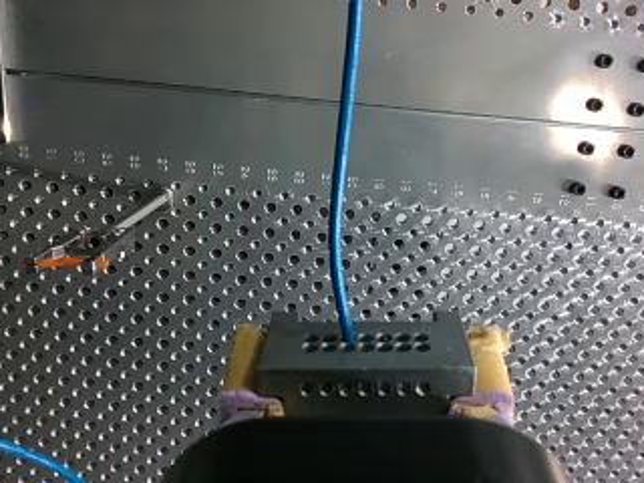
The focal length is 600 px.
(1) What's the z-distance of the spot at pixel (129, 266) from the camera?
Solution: Roughly 478 mm.
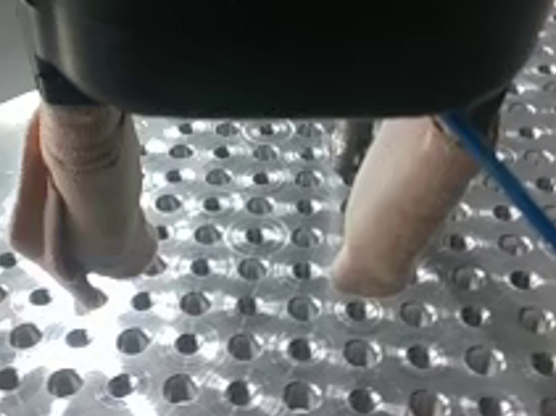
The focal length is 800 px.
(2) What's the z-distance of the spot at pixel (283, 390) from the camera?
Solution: Roughly 190 mm.
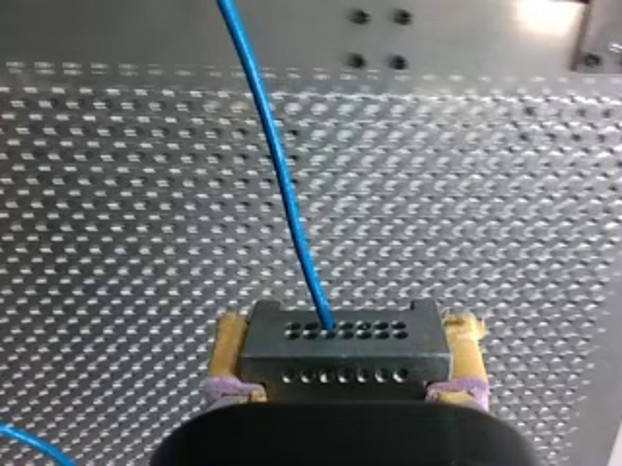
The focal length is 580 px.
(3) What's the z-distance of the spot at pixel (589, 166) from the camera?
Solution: Roughly 461 mm.
